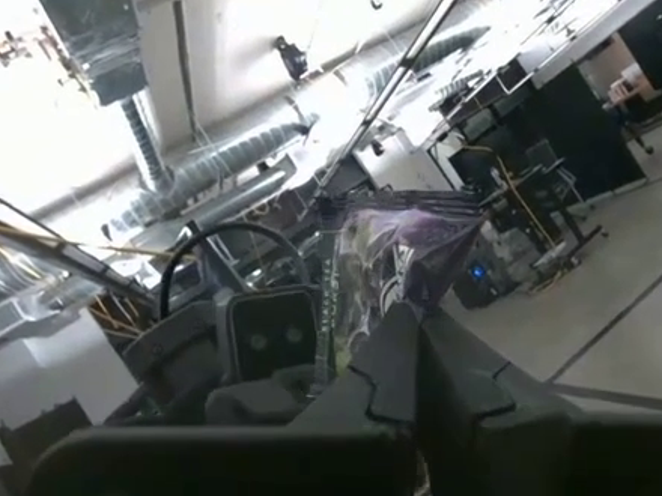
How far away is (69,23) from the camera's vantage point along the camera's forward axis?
2.13 m

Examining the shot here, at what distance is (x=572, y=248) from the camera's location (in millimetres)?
4716

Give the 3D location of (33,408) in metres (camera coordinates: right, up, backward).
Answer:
(-2.715, -1.472, -4.659)

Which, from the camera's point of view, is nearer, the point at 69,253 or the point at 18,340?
the point at 69,253

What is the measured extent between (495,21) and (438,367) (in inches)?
221.82

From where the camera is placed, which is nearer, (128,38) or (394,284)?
(394,284)

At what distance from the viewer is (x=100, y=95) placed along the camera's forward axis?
103.80 inches

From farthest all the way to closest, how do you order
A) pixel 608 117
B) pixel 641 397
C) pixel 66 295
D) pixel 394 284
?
pixel 608 117
pixel 66 295
pixel 641 397
pixel 394 284

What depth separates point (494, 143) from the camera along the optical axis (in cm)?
512.0

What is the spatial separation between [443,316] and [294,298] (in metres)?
0.16

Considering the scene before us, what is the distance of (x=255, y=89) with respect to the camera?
4356mm

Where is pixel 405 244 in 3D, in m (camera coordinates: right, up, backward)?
(0.017, 0.001, -0.108)

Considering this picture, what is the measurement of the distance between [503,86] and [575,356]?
10.620ft

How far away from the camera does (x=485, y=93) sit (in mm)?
5087

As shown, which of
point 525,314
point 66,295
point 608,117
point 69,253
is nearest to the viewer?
point 69,253

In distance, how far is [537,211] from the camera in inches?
195.34

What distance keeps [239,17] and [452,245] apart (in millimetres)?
3734

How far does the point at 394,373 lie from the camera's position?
0.234ft

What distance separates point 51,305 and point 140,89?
2.62 metres

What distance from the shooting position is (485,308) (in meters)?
5.07

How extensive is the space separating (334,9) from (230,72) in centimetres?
98.3

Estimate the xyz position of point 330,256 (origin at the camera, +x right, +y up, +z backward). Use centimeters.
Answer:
(0.0, -0.2, -13.4)
